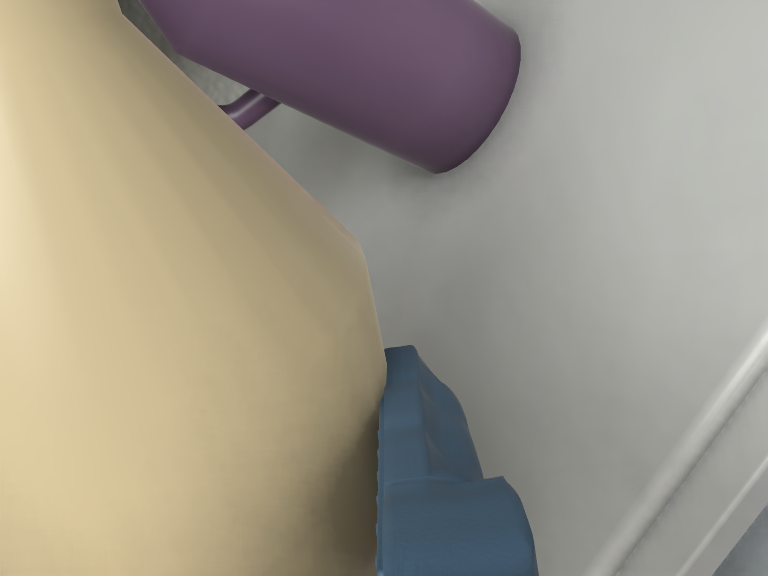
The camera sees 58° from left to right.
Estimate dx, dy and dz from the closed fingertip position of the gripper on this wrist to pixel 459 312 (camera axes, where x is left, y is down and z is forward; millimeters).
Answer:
(-40, -20, 187)

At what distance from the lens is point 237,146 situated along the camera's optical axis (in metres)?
0.138

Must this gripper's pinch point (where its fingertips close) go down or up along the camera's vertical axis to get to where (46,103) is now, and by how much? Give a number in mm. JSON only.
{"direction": "up", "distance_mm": 63}

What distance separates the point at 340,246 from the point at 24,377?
0.067 m

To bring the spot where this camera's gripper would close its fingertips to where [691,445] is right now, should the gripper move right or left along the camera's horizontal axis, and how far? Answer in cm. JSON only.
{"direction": "right", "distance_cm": 10.6}

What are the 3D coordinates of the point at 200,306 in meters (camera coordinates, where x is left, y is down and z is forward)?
(0.031, 0.003, 0.118)

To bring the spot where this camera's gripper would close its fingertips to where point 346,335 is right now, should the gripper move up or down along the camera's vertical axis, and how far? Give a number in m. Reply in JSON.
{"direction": "up", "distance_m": 0.024}

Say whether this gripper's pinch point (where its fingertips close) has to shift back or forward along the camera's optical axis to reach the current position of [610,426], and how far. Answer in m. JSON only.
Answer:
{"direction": "forward", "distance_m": 0.081}

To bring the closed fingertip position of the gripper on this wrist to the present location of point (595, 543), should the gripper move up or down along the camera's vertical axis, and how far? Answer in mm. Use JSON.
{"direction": "down", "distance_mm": 62}

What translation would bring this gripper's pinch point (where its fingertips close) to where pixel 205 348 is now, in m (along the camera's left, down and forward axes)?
(0.031, -0.023, -0.074)

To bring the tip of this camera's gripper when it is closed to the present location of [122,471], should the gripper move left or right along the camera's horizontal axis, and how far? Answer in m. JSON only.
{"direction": "left", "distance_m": 0.043}

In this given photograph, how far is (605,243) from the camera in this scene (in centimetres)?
30.5

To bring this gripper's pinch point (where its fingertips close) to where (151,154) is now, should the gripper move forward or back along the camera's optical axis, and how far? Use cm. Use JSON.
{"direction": "back", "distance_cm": 7.0}

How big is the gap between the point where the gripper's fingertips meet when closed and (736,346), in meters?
0.130

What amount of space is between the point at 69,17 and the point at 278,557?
104 mm

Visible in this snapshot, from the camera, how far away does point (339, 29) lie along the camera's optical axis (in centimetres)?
35.1

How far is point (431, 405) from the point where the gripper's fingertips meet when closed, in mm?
37

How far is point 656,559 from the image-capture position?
246mm

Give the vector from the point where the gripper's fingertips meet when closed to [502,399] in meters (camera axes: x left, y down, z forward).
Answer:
(-0.055, 0.019, 0.137)

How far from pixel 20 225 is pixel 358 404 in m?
0.071
